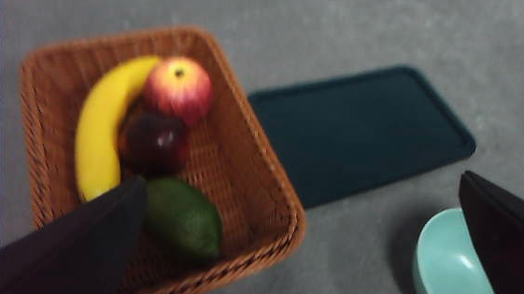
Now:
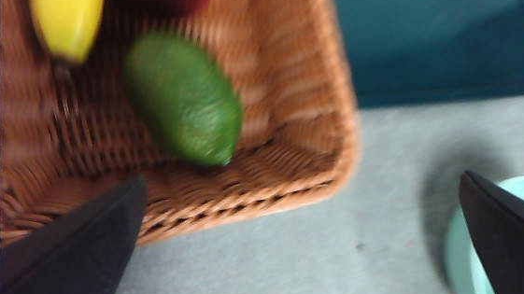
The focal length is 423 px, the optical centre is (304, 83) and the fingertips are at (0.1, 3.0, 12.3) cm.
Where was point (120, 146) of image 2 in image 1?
[144, 268]
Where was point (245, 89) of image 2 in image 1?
[226, 209]
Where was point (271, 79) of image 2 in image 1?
[243, 197]
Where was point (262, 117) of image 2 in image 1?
[242, 226]
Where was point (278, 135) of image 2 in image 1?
[255, 233]
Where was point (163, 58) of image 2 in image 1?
[158, 189]
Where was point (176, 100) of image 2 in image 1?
[169, 213]
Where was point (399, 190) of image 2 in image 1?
[368, 258]
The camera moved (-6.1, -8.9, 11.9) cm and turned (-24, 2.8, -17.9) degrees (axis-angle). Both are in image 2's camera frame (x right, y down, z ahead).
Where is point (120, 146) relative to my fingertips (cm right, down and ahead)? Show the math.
Same point in image 1: (144, 268)
Lens distortion: small
Without the rotation = (144, 268) rotated by (24, -2.8, 17.9) degrees = (110, 27)
Disparity in y = 27 - 146 = -119 px
Pixels from centre = 27 - 83 = -56 px
Depth = (focal length * move down - pixels from centre * move ahead) / disparity = (423 * (-8.9) - (-56) * 11.9) / (-119) = (-3764.7 - (-666.4)) / (-119) = -3098.3 / (-119) = 26.0 cm
Right of the camera = (x - centre x) * depth / focal length = (120 - 304) * 26.0 / 423 = -11.3 cm
Down from the camera = (y - centre y) * depth / focal length = (146 - 83) * 26.0 / 423 = 3.9 cm
From the fingertips = (right, down, depth) - fingertips = (-11.3, 3.9, 26.0) - (0.1, 3.0, 12.3) = (-11.4, 0.9, 13.7) cm
Between the fingers? no
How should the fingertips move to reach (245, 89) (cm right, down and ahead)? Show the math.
Same point in image 1: (226, 209)
Lens distortion: small
Without the rotation = (226, 209) rotated by (24, -2.8, 17.9) degrees = (199, -2)
Disparity in y = -2 - 89 = -91 px
Pixels from centre = -2 - 83 = -85 px
Depth = (focal length * move down - pixels from centre * move ahead) / disparity = (423 * (-8.9) - (-85) * 11.9) / (-91) = (-3764.7 - (-1011.5)) / (-91) = -2753.2 / (-91) = 30.3 cm
Right of the camera = (x - centre x) * depth / focal length = (245 - 304) * 30.3 / 423 = -4.2 cm
Down from the camera = (y - centre y) * depth / focal length = (89 - 83) * 30.3 / 423 = 0.4 cm
From the fingertips = (right, down, depth) - fingertips = (-4.2, 0.4, 30.3) - (0.1, 3.0, 12.3) = (-4.3, -2.6, 18.0) cm
Between the fingers? no
